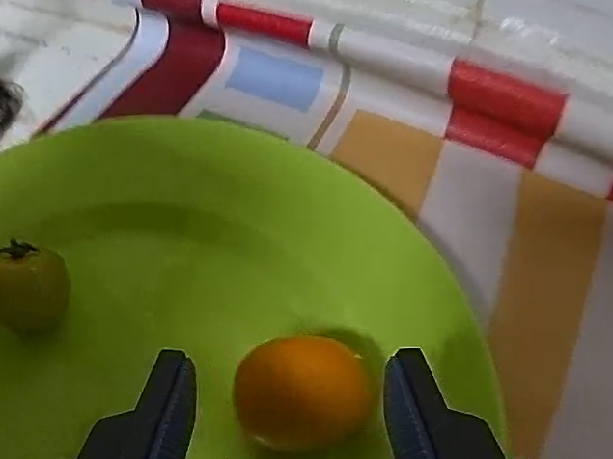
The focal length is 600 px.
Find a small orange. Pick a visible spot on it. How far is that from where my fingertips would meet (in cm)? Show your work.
Where the fingertips would meet: at (294, 370), depth ~ 12.9 cm
Small orange: at (299, 393), depth ~ 14.1 cm
Ahead = object depth - fingertip depth = 14.1 - 12.9 = 1.2 cm
Right of the fingertips ~ 0.1 cm
Down from the fingertips ~ 0.9 cm
Distance = sqrt(ahead**2 + right**2 + down**2) = sqrt(1.2**2 + 0.1**2 + 0.9**2) = 1.5 cm
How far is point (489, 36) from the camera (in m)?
0.200
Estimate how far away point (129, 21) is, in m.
0.277
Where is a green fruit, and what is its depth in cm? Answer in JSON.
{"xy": [26, 284], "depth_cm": 16.4}
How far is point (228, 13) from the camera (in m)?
0.226
